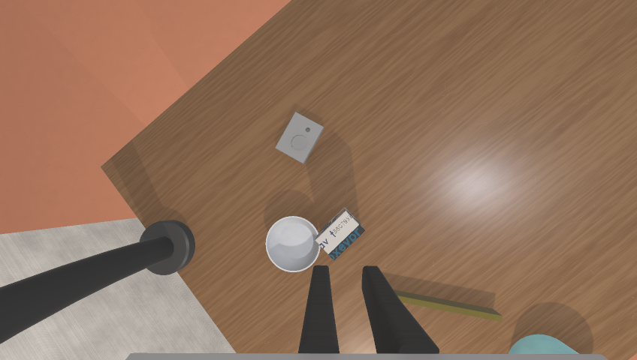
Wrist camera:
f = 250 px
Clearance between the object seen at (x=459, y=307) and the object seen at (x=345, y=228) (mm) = 78
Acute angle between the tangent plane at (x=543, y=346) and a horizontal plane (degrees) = 90
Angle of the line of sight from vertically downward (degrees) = 6
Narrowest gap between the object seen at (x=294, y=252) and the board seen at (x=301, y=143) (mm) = 86
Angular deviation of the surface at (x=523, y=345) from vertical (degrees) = 0
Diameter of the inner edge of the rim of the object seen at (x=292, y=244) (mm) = 81
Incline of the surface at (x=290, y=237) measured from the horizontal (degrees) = 0
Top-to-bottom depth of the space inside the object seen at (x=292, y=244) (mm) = 27
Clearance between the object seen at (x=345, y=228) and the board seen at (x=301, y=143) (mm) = 98
